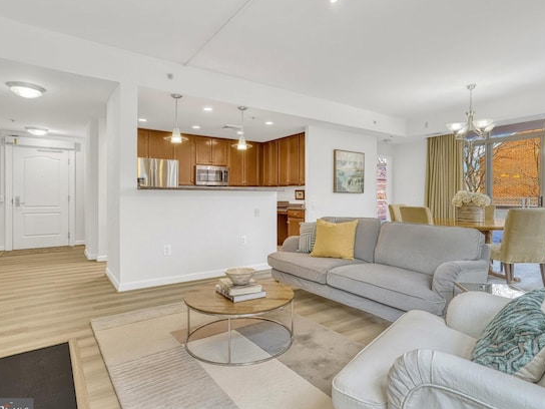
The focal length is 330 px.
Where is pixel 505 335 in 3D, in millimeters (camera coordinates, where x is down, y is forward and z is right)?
(449, 1097, 801)

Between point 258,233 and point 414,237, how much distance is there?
2.40 metres

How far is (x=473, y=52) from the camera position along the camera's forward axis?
361 cm

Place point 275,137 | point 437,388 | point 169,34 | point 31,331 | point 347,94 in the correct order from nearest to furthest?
1. point 437,388
2. point 31,331
3. point 169,34
4. point 347,94
5. point 275,137

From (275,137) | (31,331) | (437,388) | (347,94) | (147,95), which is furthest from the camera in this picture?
(275,137)

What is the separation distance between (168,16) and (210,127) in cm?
309

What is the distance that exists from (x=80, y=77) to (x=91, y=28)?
526 mm

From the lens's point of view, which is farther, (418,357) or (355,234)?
(355,234)

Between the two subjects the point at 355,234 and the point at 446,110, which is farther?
the point at 446,110

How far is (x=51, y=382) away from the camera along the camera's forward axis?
75.7 inches

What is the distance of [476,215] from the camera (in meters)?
3.95

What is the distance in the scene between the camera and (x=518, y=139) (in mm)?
5795

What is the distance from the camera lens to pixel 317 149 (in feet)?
19.2

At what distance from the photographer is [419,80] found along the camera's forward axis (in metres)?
4.50

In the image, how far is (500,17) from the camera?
9.54ft

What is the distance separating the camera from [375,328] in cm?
265

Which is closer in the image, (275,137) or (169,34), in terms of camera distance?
(169,34)

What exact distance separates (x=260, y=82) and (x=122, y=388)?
3.98m

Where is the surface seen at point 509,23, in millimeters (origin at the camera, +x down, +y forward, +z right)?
(-1685, 2997, 2209)

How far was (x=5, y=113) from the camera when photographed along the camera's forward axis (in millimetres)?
5162

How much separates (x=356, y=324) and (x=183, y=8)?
3064mm

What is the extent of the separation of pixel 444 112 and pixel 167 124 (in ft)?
16.6

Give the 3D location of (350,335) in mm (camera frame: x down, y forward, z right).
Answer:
(1013, 2518, 603)
